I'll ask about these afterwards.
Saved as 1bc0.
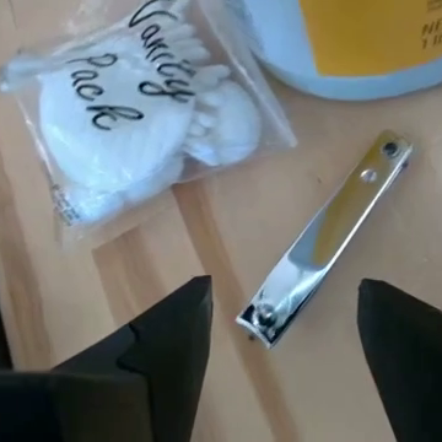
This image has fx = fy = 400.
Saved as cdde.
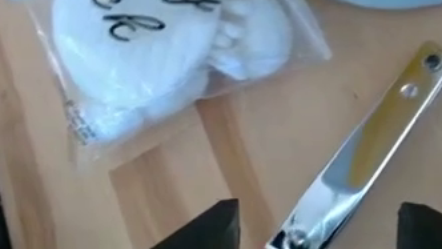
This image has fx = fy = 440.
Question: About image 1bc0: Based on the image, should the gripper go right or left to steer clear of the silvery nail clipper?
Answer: left

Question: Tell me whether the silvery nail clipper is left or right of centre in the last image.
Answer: right

